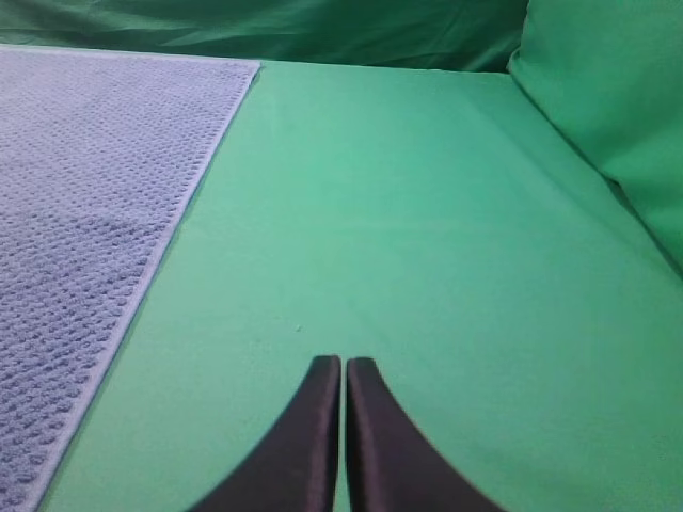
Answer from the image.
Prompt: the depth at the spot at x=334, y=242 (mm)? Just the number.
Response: 369

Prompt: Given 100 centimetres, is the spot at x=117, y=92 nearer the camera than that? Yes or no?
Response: yes

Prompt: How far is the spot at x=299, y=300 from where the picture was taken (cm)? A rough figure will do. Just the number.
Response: 32

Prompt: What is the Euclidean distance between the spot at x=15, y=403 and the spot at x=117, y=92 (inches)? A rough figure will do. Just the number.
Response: 15

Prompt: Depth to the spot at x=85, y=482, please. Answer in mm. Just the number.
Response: 227

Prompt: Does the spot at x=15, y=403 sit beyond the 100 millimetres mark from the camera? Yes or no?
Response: yes

